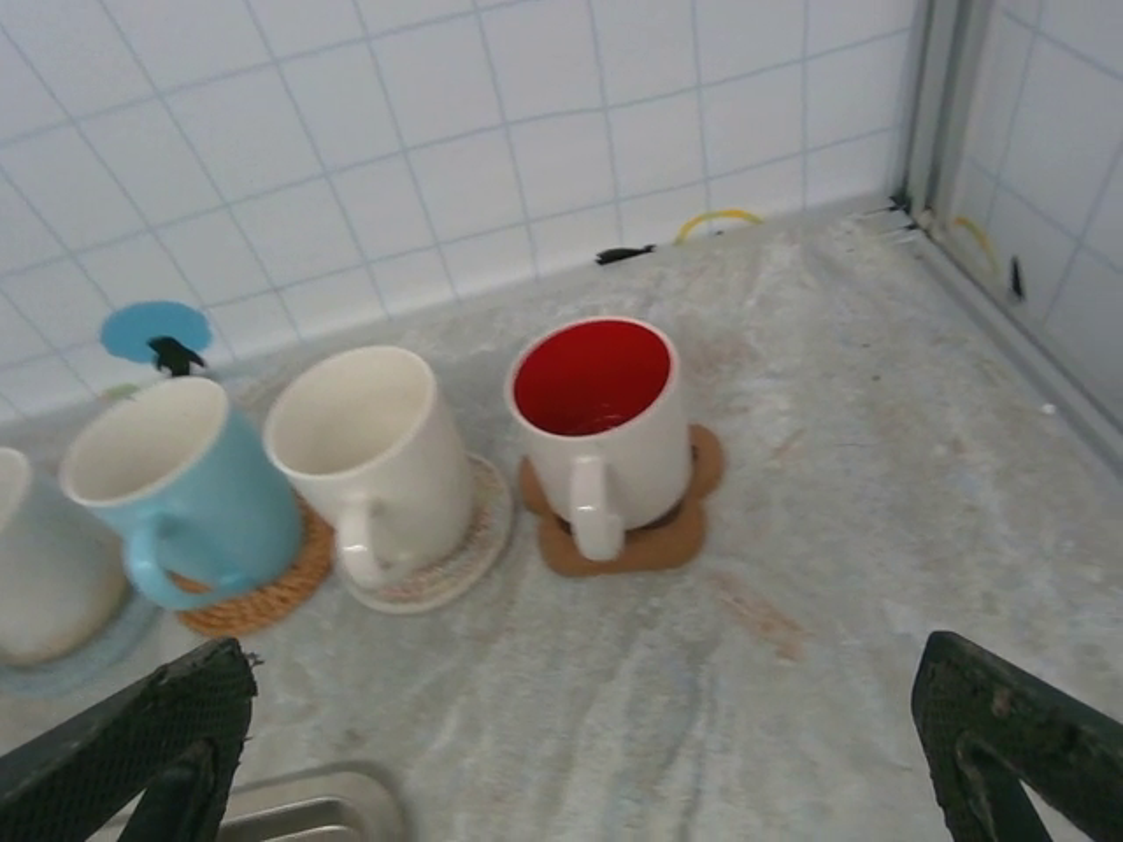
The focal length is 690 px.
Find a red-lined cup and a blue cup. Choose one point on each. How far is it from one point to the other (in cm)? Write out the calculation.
Red-lined cup: pixel (593, 390), depth ≈ 38.2 cm
Blue cup: pixel (146, 442), depth ≈ 35.9 cm
Difference in the image plane ≈ 23.8 cm
Depth difference = 38.2 − 35.9 = 2.3 cm
Straight-line distance = √(difference in the image plane² + depth difference²) = √(23.8² + 2.3²) = 23.9 cm
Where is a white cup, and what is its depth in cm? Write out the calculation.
Location: (360, 430)
Edges: (325, 362), (425, 563)
Apparent size = √((425 − 325)² + (563 − 362)²) = 225 px
Actual size ≈ 11.3 cm
Distance = focal length × actual size ÷ apparent size = 690 × 11.3 ÷ 225 = 34.7 cm
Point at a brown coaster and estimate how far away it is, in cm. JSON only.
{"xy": [664, 544], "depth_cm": 35.2}
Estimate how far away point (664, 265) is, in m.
0.53
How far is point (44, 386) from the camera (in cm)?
58.5
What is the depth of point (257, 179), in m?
0.49
